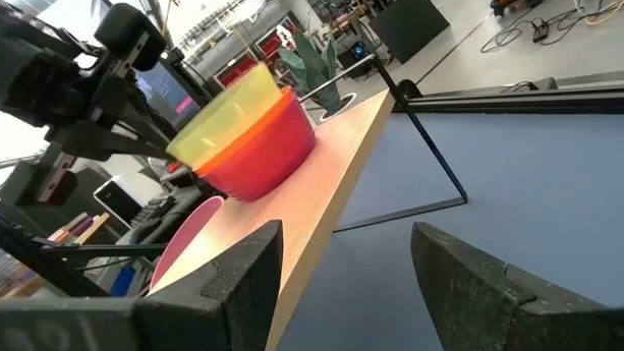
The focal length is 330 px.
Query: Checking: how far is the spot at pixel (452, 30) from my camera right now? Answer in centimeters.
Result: About 385.0 cm from the camera.
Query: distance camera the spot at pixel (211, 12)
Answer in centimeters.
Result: Its depth is about 499.0 cm.
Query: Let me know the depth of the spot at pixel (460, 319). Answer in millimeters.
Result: Roughly 75 mm from the viewpoint.
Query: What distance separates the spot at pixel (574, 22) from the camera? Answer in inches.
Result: That's 87.0 in.
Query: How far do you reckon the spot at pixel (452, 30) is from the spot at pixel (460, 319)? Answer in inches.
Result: Straight line: 175.9 in.
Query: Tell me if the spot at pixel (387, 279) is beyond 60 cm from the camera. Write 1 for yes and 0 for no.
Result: 0
